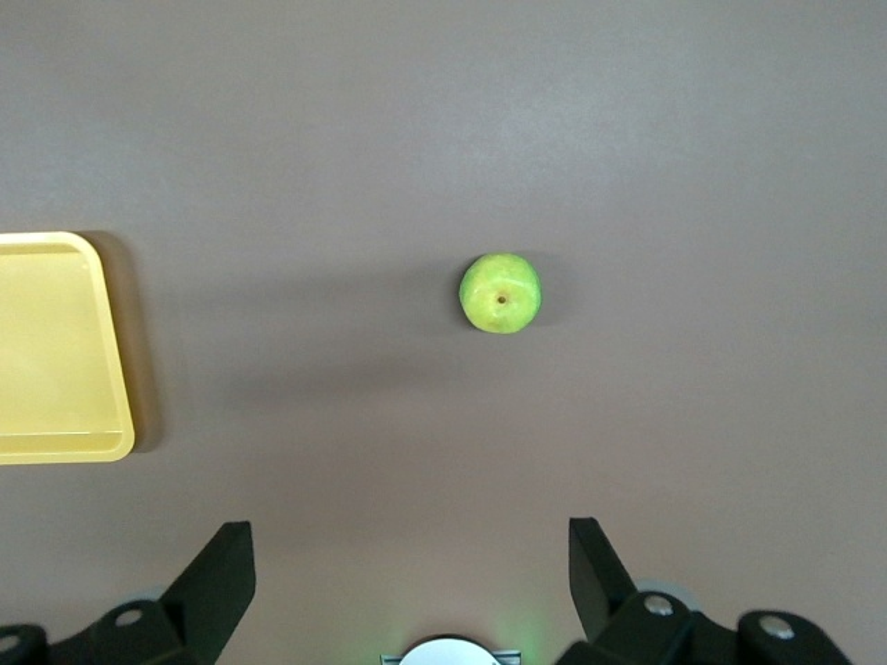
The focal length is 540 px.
the apple seen at column 501, row 290 broader than 4 centimeters
Answer yes or no.
yes
The tray seen at column 63, row 388 from the apple seen at column 501, row 290, distance?
It comes to 52.6 centimeters.
Give me the depth of the apple seen at column 501, row 290.
Somewhere near 51.8 centimeters.
